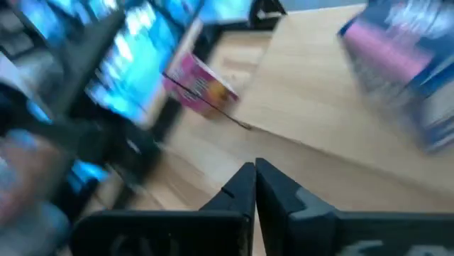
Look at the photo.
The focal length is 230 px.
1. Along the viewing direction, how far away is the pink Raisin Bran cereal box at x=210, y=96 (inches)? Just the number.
16.0
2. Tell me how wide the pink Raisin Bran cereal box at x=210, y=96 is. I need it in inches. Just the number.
3.1
